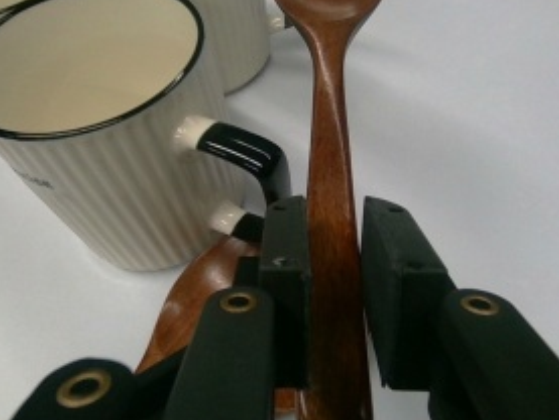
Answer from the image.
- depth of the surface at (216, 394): 5cm
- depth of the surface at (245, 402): 5cm
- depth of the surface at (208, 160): 17cm
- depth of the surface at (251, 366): 6cm
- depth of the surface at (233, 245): 20cm
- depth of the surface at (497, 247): 20cm
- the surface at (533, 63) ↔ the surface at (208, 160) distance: 22cm
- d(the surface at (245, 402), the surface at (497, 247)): 18cm
